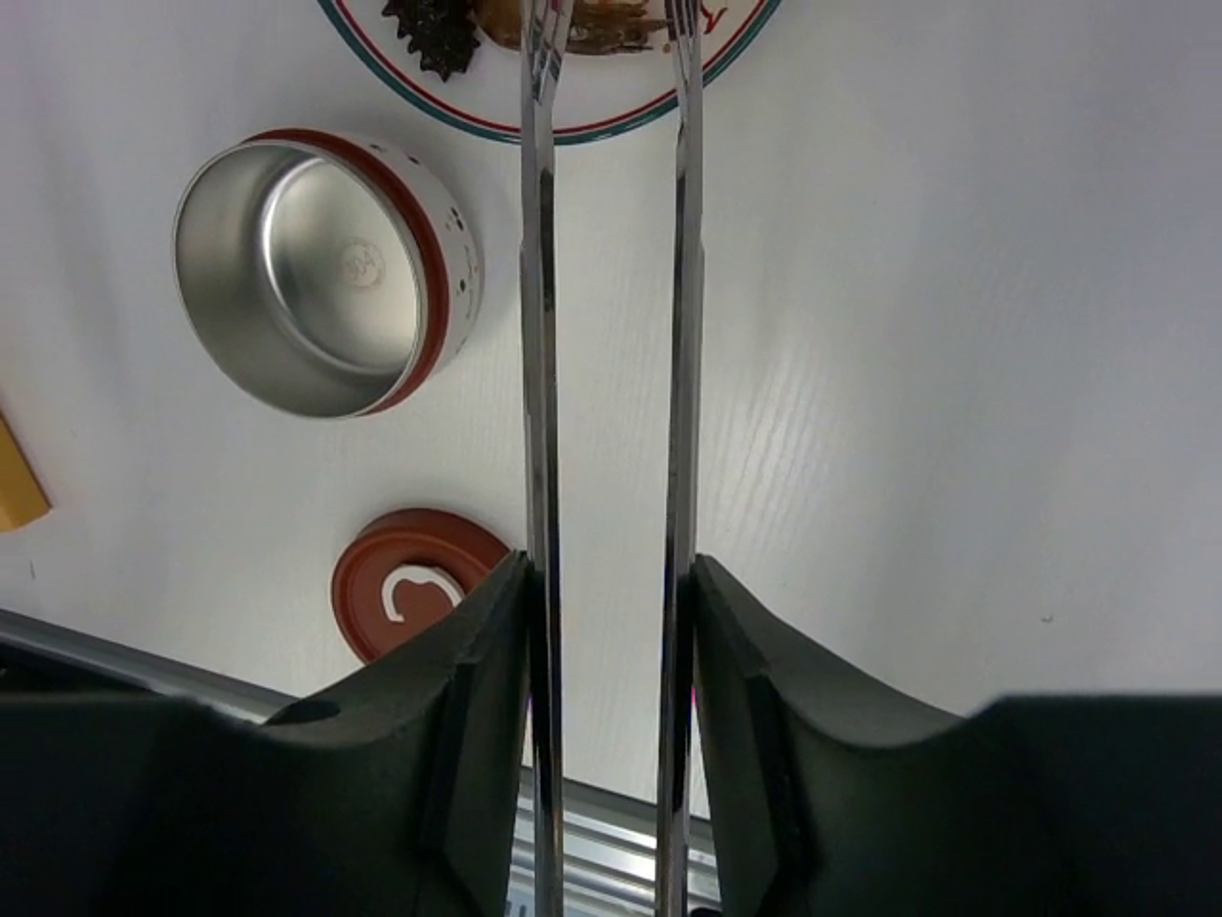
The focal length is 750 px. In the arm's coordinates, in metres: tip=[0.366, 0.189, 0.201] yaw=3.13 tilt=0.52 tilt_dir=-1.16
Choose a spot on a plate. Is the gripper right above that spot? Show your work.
Plate: at (617, 94)
Spot straight below the gripper: (717, 343)
Offset right in the picture ≈ -0.039 m
Offset up in the picture ≈ 0.096 m
Picture right, in the arm's axes = (cos(yaw), sin(yaw)) = (cos(3.13), sin(3.13)) = (-1.000, 0.012)
Picture up, in the arm's axes = (-sin(yaw), cos(yaw)) = (-0.012, -1.000)
Move = offset right · picture right + offset up · picture up = -0.039 · (-1.000, 0.012) + 0.096 · (-0.012, -1.000) = (0.038, -0.096) m
New position = tip + move = (0.366, 0.189) + (0.038, -0.096) = (0.404, 0.093) m
Distance to move = √(0.038² + (-0.096)²) = 0.103 m
Lined up (within 0.02 m)? 0.103 ≥ 0.02, so no
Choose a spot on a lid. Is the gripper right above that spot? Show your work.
Lid: at (417, 562)
Spot straight below the gripper: (717, 343)
Offset right in the picture ≈ -0.149 m
Offset up in the picture ≈ -0.120 m
Picture right, in the arm's axes = (cos(yaw), sin(yaw)) = (cos(3.13), sin(3.13)) = (-1.000, 0.012)
Picture up, in the arm's axes = (-sin(yaw), cos(yaw)) = (-0.012, -1.000)
Move = offset right · picture right + offset up · picture up = -0.149 · (-1.000, 0.012) + (-0.120) · (-0.012, -1.000) = (0.150, 0.118) m
New position = tip + move = (0.366, 0.189) + (0.150, 0.118) = (0.516, 0.307) m
Distance to move = √(0.150² + 0.118²) = 0.191 m
Lined up (within 0.02 m)? 0.191 ≥ 0.02, so no
